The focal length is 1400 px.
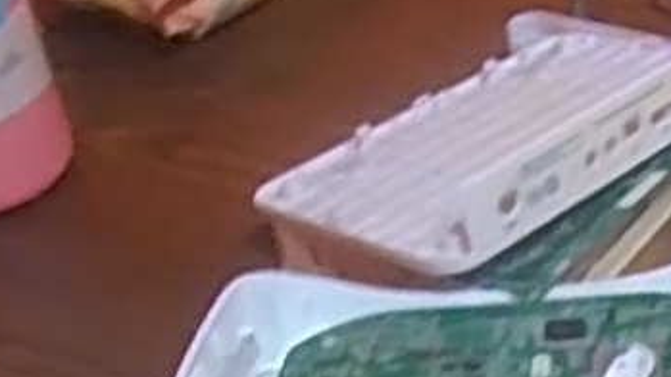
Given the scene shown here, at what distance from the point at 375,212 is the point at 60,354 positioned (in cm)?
12.2

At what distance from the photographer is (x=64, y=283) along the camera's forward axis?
21.02 inches

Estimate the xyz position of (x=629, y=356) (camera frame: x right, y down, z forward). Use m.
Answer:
(0.086, 0.049, 0.405)

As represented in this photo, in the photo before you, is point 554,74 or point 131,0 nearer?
point 554,74

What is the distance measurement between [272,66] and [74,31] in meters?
0.094

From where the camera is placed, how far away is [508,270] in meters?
0.454

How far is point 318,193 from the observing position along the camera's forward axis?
0.501 metres

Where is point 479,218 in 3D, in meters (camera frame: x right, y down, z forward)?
(0.045, 0.009, 0.434)

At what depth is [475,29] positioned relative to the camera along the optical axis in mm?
689

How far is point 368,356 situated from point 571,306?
64 mm

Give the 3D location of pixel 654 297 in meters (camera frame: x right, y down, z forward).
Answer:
(0.098, 0.034, 0.425)

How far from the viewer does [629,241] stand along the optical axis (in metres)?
0.495

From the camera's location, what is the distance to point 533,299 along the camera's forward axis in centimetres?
44.1

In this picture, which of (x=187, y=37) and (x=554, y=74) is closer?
(x=554, y=74)

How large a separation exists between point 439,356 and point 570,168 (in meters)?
0.079

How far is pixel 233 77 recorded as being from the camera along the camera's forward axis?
26.33 inches

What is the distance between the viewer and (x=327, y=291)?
1.469 ft

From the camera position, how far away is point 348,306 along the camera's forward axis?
451 millimetres

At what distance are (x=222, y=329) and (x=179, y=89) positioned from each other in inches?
9.98

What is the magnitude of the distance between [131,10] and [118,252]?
0.470 feet
